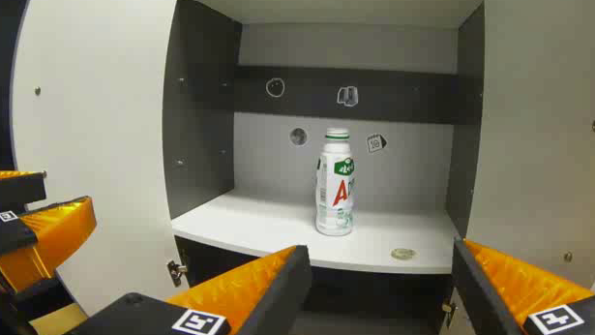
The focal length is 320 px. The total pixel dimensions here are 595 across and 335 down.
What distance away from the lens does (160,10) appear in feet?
1.249

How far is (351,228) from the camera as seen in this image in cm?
54.5

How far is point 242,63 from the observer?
70.8cm

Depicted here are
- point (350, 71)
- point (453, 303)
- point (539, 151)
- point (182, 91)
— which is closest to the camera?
point (539, 151)

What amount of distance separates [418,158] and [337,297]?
41.3 cm

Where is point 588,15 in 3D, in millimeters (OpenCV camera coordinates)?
(171, -97, 103)

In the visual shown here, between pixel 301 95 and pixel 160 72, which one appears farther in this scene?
pixel 301 95

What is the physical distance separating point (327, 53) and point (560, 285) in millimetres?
667

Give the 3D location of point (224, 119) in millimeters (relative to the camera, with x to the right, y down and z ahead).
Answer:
(-169, -117, 696)

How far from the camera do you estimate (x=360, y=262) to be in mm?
443

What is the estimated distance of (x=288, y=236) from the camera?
53.1 centimetres

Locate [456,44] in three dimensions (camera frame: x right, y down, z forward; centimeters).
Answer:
(34.1, -30.2, 56.3)

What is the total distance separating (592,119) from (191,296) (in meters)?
0.230

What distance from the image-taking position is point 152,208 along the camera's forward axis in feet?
1.512

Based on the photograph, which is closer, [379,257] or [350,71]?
[379,257]

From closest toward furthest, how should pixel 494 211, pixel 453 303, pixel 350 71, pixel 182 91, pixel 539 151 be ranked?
pixel 539 151
pixel 494 211
pixel 453 303
pixel 182 91
pixel 350 71

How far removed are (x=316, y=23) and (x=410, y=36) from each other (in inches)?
8.61

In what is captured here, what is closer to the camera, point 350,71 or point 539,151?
point 539,151

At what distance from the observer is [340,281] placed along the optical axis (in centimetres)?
72.3

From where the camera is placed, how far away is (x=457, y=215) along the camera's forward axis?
0.531 metres

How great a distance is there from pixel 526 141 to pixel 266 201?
0.561 metres

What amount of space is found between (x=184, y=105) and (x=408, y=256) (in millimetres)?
470

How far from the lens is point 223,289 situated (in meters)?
0.118
